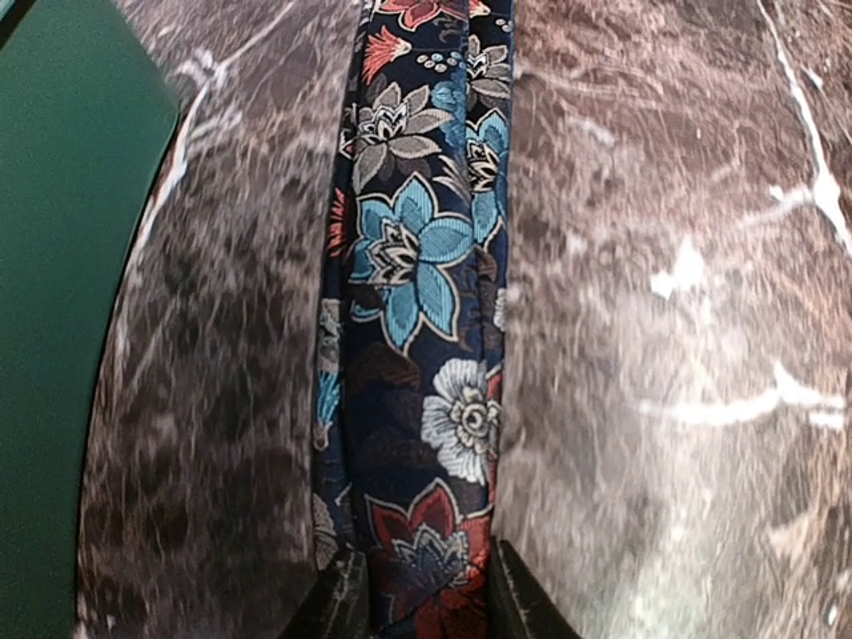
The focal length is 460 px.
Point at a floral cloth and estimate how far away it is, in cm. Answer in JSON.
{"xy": [409, 349], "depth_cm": 10.0}
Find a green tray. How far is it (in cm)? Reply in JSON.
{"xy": [87, 105], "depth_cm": 9.3}
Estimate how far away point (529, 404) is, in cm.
10.3
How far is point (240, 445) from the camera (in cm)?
11.1
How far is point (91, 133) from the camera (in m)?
0.098
